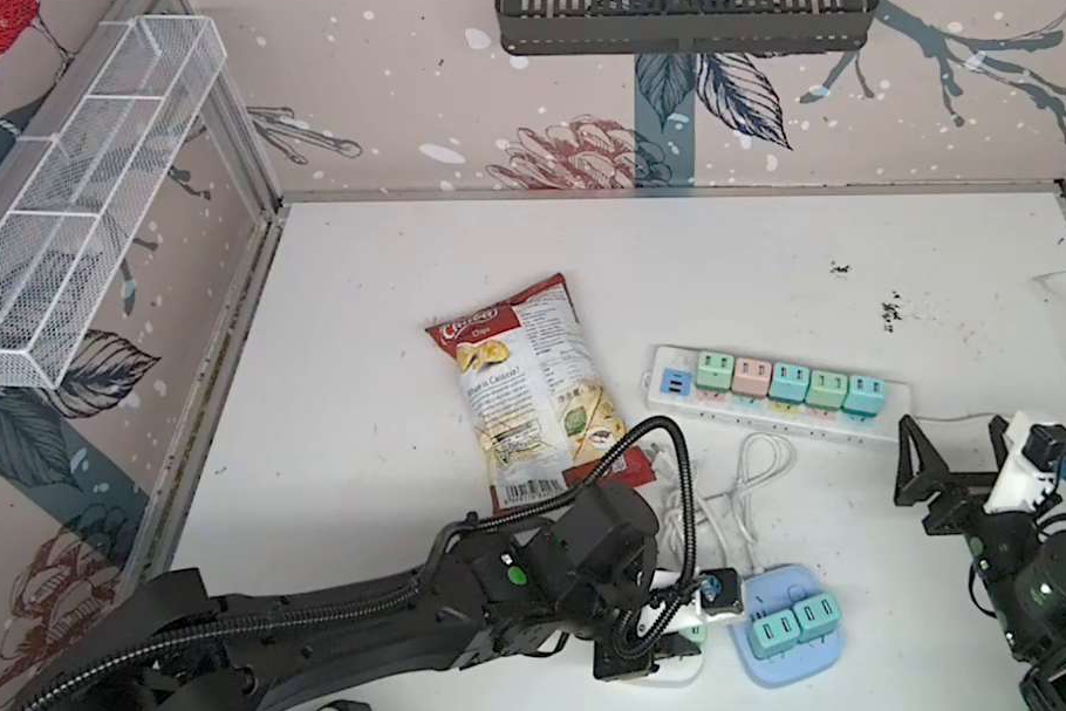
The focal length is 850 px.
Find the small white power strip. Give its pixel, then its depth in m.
(738, 266), 1.127 m
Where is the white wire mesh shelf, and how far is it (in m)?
(18, 313), 0.715 m
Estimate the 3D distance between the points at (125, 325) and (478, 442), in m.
0.420
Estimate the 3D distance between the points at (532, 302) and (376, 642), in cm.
56.1
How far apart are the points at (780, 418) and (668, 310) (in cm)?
20.9
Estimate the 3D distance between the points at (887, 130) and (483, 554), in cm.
85.1
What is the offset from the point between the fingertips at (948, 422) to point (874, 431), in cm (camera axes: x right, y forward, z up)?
-2.7, 14.9, -3.8
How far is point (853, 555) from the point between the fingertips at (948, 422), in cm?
19.2
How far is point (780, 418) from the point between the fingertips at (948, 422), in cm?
21.0
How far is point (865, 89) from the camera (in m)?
1.158
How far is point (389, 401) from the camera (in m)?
1.023
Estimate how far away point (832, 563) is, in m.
0.888
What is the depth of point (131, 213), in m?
0.791
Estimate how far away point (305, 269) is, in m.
1.171
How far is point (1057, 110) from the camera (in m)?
1.178
